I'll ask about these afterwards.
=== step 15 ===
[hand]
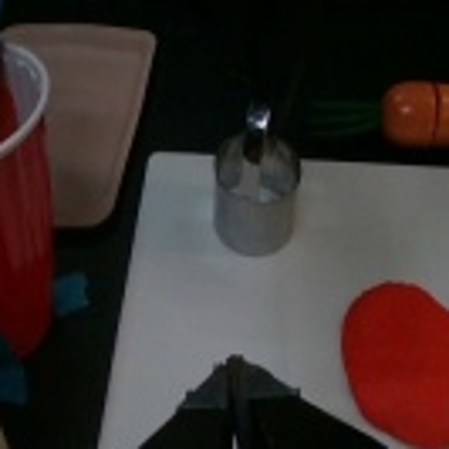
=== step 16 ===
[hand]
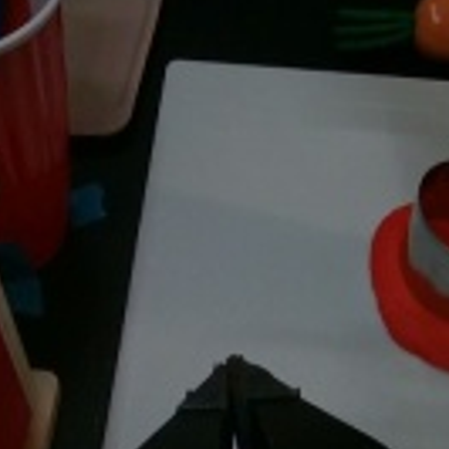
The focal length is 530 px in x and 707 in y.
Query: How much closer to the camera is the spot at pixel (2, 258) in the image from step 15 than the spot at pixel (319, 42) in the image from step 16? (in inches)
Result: 6.3 inches
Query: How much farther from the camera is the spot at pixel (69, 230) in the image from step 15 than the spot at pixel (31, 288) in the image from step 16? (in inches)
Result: 2.9 inches
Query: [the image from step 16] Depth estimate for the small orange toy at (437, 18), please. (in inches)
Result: approx. 14.6 inches
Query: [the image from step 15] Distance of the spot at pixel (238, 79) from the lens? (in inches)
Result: approx. 18.5 inches
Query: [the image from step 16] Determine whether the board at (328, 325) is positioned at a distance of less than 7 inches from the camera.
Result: no
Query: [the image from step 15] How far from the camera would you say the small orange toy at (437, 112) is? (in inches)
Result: approx. 15.4 inches
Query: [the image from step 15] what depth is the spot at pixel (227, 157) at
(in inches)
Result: approx. 13.3 inches
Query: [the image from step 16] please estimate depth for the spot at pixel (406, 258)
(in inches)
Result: approx. 10.5 inches
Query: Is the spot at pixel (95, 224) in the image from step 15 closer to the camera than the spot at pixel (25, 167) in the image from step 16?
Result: no
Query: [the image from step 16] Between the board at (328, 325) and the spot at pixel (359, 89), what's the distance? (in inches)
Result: approx. 6.1 inches
